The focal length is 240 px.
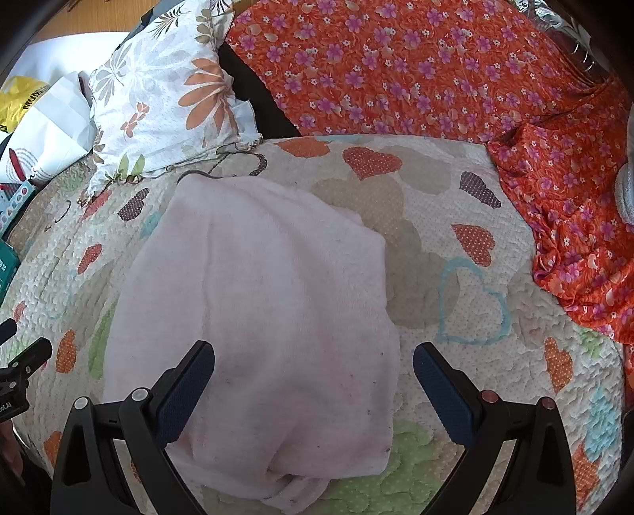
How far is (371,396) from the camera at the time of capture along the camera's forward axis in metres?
0.12

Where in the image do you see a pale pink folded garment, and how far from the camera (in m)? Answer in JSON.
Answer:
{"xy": [269, 313], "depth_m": 0.150}

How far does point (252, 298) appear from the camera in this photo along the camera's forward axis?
157mm

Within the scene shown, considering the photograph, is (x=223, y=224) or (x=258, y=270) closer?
(x=258, y=270)

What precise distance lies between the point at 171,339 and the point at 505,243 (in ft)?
1.15

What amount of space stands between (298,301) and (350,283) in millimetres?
38

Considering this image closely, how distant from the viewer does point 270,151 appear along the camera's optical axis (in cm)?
35.4

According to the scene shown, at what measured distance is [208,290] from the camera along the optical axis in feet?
0.52

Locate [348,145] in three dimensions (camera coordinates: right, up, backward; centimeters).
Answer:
(5.9, 20.9, -35.6)

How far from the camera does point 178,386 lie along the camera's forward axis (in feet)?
0.23

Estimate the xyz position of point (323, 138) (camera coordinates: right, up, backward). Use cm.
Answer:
(1.9, 24.2, -39.3)

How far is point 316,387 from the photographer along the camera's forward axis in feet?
0.41

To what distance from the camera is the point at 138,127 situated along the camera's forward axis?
0.30 meters

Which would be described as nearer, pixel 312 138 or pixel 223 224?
pixel 223 224

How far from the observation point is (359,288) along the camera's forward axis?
16.2 centimetres

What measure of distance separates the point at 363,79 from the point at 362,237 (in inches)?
13.79

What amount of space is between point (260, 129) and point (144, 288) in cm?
38.5

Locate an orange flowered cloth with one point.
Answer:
(435, 67)

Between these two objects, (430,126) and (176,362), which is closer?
(176,362)

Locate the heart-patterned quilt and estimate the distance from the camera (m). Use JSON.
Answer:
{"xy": [467, 222], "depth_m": 0.247}
